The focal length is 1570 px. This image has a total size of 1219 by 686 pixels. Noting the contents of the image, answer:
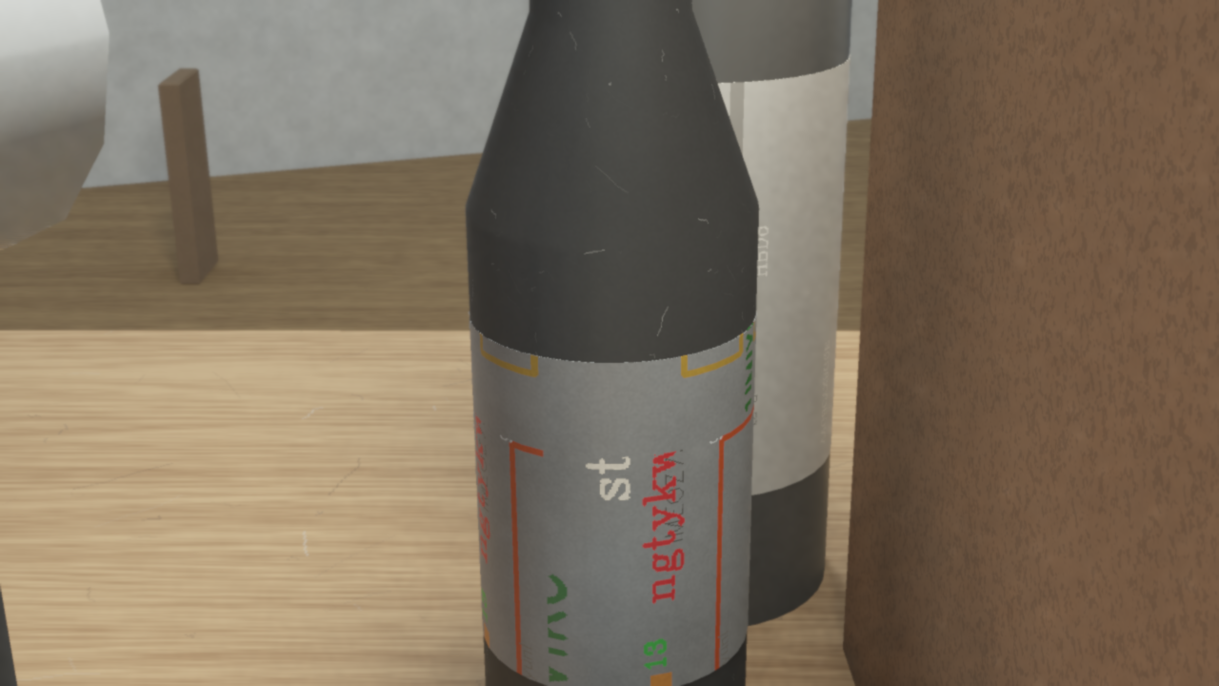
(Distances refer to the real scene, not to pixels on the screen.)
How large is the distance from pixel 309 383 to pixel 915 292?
31.8 centimetres

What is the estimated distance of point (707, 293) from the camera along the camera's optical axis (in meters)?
0.304

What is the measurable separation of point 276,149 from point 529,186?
144.00 inches

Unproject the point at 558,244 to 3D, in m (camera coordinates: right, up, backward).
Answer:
(-0.010, 0.019, -0.295)

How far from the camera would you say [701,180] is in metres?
0.299

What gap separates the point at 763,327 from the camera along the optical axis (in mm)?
398

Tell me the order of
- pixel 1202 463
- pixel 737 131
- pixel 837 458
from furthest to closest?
1. pixel 837 458
2. pixel 737 131
3. pixel 1202 463

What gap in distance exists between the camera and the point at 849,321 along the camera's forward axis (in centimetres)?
285.6

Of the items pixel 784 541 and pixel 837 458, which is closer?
pixel 784 541

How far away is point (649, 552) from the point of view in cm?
31.8

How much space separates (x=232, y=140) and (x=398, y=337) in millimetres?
3307

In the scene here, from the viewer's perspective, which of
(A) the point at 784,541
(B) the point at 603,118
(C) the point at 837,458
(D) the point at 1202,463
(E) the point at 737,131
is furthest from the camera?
(C) the point at 837,458

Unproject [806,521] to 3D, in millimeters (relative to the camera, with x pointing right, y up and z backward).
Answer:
(54, -49, -430)

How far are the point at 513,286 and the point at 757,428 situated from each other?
0.123m

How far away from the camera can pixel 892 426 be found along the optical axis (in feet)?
1.151

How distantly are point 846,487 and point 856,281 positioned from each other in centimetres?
259.1

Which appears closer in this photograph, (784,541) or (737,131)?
(737,131)

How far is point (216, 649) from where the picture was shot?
420 millimetres

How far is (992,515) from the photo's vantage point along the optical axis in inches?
10.75

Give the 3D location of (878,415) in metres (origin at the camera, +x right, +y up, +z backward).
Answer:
(0.063, -0.017, -0.366)

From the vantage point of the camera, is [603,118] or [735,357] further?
[735,357]

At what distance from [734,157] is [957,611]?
0.097m

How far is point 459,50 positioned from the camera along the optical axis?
3897 millimetres
